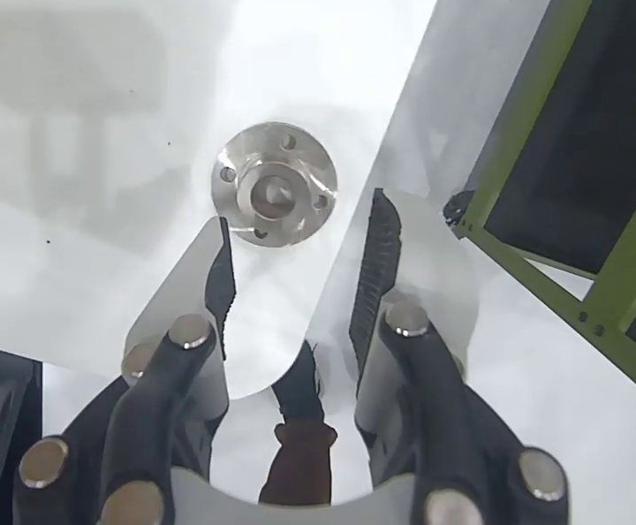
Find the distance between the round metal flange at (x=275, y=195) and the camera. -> approximately 17.4 cm
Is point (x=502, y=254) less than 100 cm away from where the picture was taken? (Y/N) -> Y
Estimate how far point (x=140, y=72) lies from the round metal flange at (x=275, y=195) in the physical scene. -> approximately 7.7 cm
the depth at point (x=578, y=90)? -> approximately 64.9 cm
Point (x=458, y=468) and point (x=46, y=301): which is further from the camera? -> point (x=46, y=301)
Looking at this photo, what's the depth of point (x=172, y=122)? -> approximately 17.8 cm
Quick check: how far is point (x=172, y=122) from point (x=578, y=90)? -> approximately 70.3 cm
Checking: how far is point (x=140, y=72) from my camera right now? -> approximately 16.9 cm
